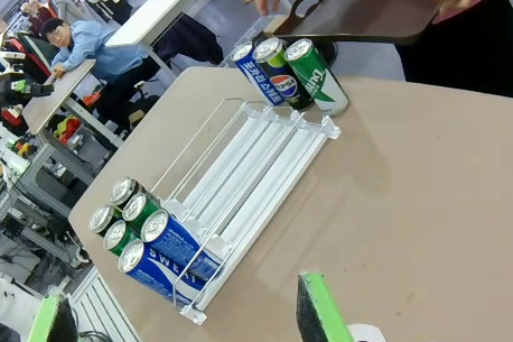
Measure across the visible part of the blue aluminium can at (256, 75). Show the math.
Physical size ≈ 13.6 cm
Endpoints: (239, 46), (273, 105)
Size in pixels = √((273 − 239)² + (105 − 46)²) = 68 px
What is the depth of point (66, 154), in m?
2.893
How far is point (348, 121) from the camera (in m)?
0.635
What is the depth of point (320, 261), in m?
0.517
